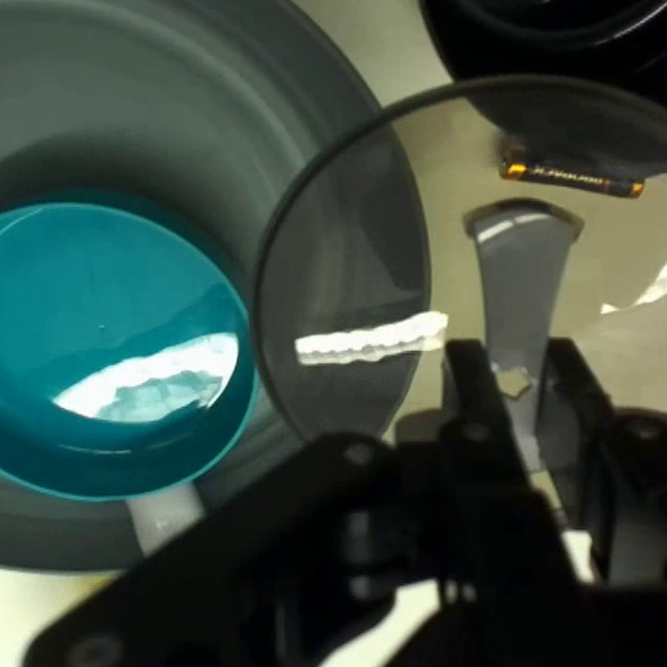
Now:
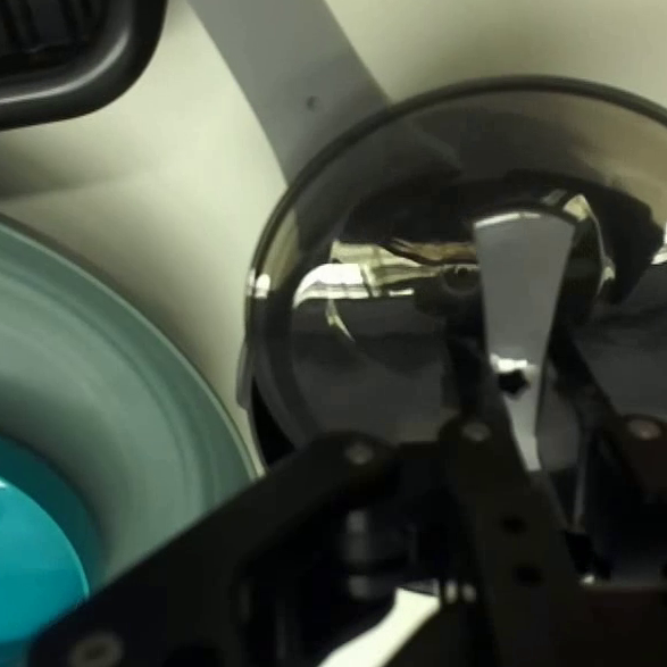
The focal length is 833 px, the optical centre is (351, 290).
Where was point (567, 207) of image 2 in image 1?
moved
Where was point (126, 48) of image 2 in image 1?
out of view
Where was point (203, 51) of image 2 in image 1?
out of view
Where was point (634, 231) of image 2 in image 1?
moved
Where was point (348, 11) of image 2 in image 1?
out of view
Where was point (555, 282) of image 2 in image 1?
moved
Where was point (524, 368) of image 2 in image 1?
moved
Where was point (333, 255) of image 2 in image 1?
out of view
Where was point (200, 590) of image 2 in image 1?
on the gripper
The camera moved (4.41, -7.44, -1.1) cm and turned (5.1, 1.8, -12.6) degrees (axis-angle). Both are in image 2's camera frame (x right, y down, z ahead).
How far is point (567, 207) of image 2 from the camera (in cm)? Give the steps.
In image 1: it moved, so can't triangulate
Estimated depth: about 16.0 cm
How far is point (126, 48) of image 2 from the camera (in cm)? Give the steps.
In image 1: out of view, so can't triangulate
Estimated depth: about 21.2 cm
